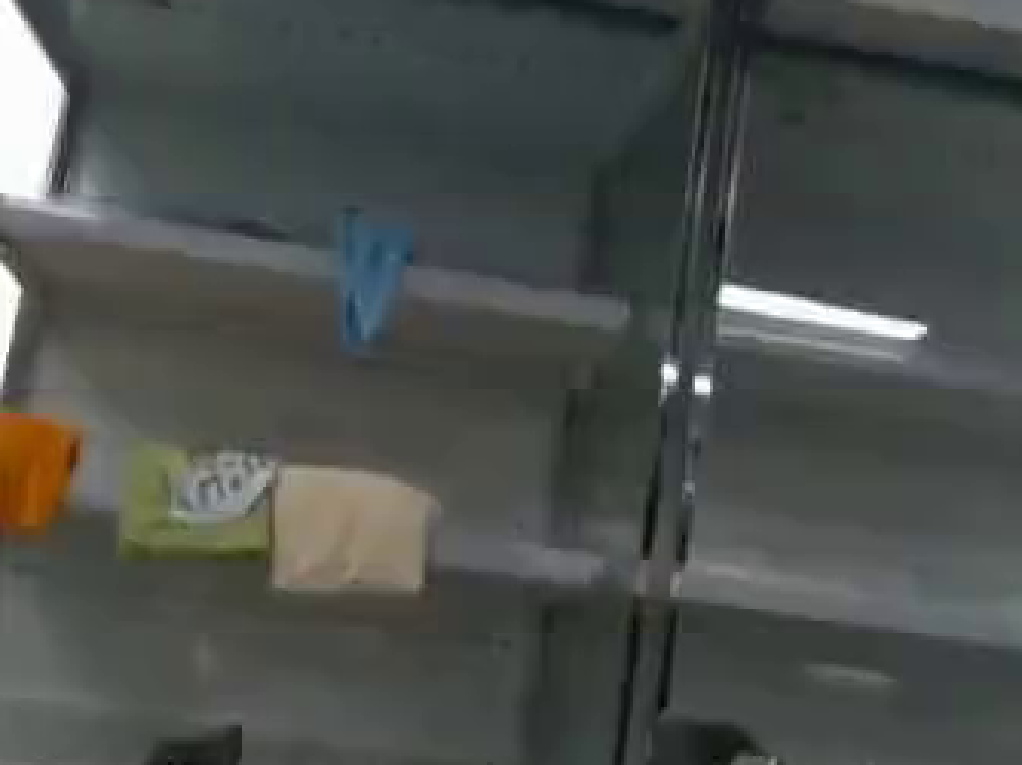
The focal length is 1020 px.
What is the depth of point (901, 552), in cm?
163.3
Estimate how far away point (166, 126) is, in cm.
168.1
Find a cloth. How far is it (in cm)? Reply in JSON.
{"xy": [356, 515], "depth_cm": 126.5}
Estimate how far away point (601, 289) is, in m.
1.535
